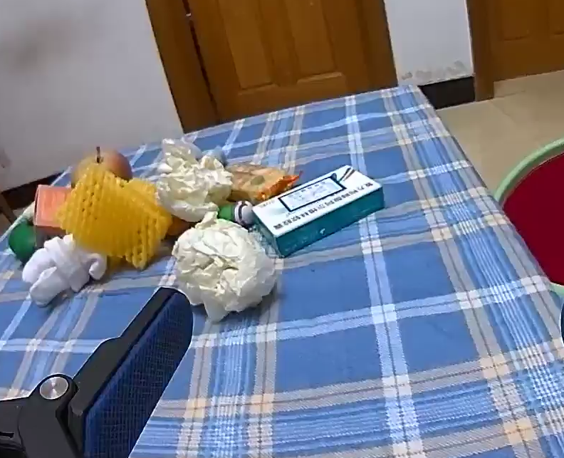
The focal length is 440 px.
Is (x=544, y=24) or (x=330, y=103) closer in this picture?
(x=330, y=103)

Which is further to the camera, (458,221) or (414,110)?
(414,110)

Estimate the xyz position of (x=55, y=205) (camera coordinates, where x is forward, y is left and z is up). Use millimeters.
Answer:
(368, 211, 14)

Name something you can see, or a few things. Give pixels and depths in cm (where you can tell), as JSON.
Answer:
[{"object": "yellow foam fruit net", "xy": [114, 215]}, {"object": "teal box", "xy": [318, 209], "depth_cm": 31.2}, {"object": "crumpled white paper ball", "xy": [224, 261], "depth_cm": 26.0}]

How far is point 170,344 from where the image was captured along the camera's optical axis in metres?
0.108

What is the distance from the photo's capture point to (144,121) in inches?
76.34

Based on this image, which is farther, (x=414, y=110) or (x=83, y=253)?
(x=414, y=110)

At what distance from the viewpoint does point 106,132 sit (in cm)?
197.3

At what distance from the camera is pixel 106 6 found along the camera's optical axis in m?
1.640

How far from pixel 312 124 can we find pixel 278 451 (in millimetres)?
395

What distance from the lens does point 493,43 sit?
182.8cm

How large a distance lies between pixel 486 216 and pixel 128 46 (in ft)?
6.069

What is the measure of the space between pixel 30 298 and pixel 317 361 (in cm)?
27.8

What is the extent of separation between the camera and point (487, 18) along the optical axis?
159.9 centimetres

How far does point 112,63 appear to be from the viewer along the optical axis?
1.785 metres

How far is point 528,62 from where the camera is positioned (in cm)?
186.2

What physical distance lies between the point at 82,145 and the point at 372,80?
1.450 meters

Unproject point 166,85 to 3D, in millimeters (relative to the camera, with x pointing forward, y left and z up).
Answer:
(1837, 529, 606)
